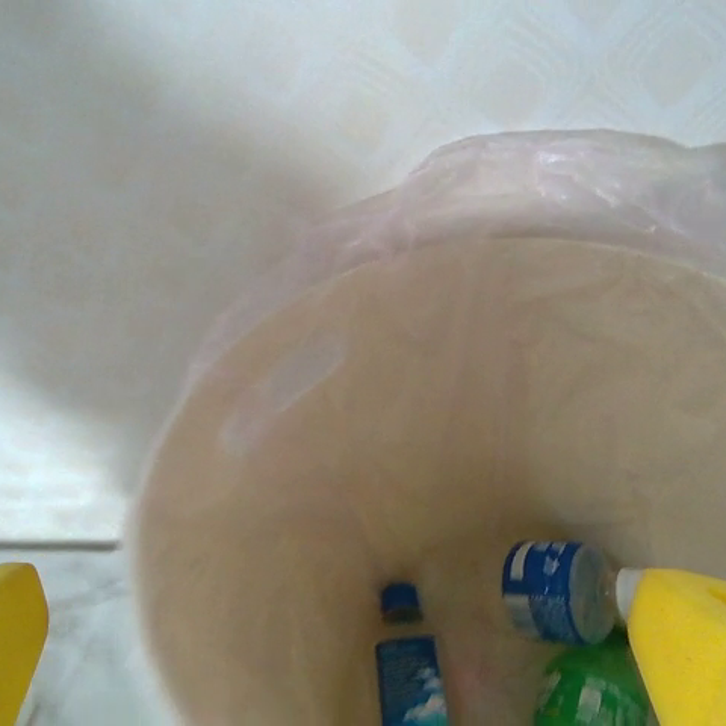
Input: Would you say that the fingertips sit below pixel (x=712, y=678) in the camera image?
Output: No.
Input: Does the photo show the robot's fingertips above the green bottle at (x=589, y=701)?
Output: Yes.
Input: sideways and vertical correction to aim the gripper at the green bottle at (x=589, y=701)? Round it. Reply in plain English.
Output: To face the green bottle at (x=589, y=701) head-on, the hand should translate 6 inches right and 10 inches down.
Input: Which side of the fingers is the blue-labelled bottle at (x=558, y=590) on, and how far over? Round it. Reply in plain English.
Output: Lining my fingers up with the blue-labelled bottle at (x=558, y=590) takes a sideways move of 6 inches right.
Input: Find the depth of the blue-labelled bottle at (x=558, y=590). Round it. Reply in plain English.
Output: Measured from the camera, the blue-labelled bottle at (x=558, y=590) is 15 inches away.
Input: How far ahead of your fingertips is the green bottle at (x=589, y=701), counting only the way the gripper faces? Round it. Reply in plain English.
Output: The forward offset of the green bottle at (x=589, y=701) from the gripper's fingertips along the gripper's axis is 7 inches.
